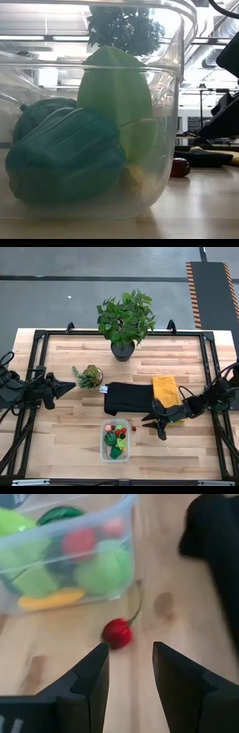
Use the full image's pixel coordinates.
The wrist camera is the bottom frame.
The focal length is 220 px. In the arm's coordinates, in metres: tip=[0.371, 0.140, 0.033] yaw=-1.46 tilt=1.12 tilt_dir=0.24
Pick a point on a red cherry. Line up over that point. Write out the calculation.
Red cherry: pixel (117, 633)
Going straight down, the gripper lands at: (147, 684)
Gap right in the image ≈ -0.016 m
Gap up in the image ≈ 0.035 m
Image right, in the arm's axes = (cos(yaw), sin(yaw)) = (cos(-1.46), sin(-1.46)) = (0.111, -0.994)
Image up, in the arm's axes = (-sin(yaw), cos(yaw)) = (0.994, 0.111)
Move = gap right × image right + gap up × image up = -0.016 × (0.111, -0.994) + 0.035 × (0.994, 0.111) = (0.033, 0.020) m
New position = tip + move = (0.371, 0.140) + (0.033, 0.020) = (0.404, 0.160) m
Distance to move = √(0.033² + 0.020²) = 0.039 m
Lined up to begin with (within 0.02 m)? 0.039 ≥ 0.02, so no
